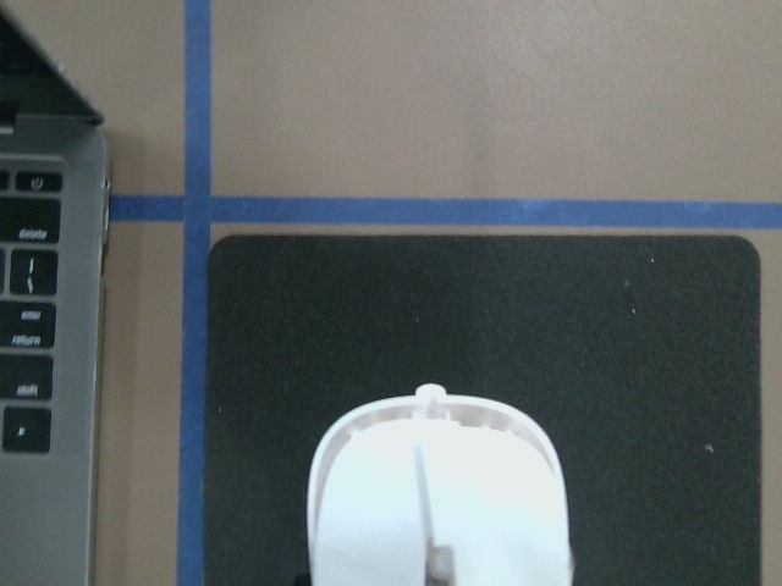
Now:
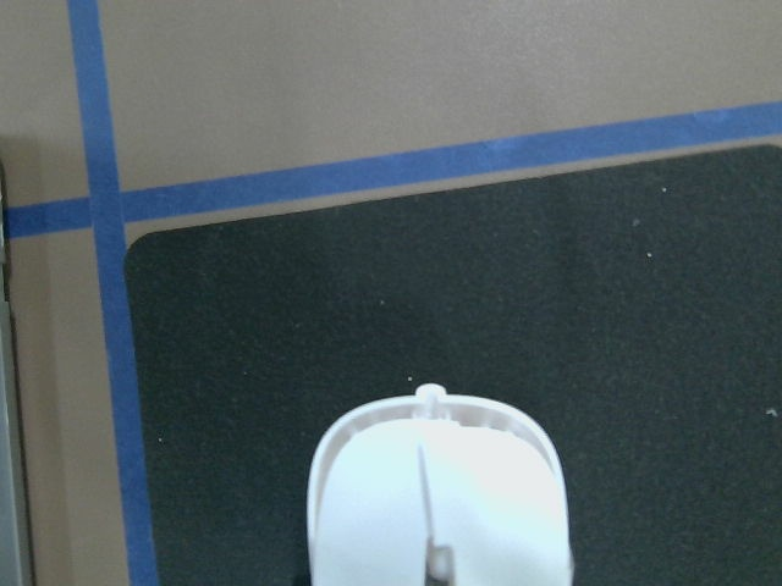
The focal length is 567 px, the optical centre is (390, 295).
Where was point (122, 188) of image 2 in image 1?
[213, 193]
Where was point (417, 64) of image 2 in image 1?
[471, 129]
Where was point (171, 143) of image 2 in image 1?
[259, 163]
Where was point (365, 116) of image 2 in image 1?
[424, 165]
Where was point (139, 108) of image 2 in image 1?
[236, 129]
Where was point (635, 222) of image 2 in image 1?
[626, 283]
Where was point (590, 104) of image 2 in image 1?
[605, 183]
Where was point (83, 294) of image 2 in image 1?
[168, 278]
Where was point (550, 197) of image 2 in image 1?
[563, 253]
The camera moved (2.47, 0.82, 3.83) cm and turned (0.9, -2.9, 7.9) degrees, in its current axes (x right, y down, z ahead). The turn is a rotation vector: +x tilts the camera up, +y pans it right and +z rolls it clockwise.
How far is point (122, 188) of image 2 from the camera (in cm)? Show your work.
Same point in image 1: (213, 193)
Lens distortion: small
Corrected for the turn = (213, 193) rotated by (-0.9, 2.9, -7.9) degrees = (233, 226)
Shift in x = 233 - 122 = 111 px
Pixels from centre = 233 - 390 = -157 px
Depth = (focal length * move right - pixels from centre * move ahead) / shift = (567 * 2.47 - (-157) * 3.83) / 111 = (1400.49 - (-601.31)) / 111 = 2001.8 / 111 = 18.0 cm
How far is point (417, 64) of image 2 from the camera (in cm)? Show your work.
Same point in image 1: (471, 129)
Lens distortion: small
Corrected for the turn = (471, 129) rotated by (-0.9, 2.9, -7.9) degrees = (477, 126)
Shift in y = 126 - 64 = 62 px
Pixels from centre = 126 - 295 = -169 px
Depth = (focal length * move down - pixels from centre * move ahead) / shift = (567 * 0.82 - (-169) * 3.83) / 62 = (464.94 - (-647.27)) / 62 = 1112.21 / 62 = 17.9 cm
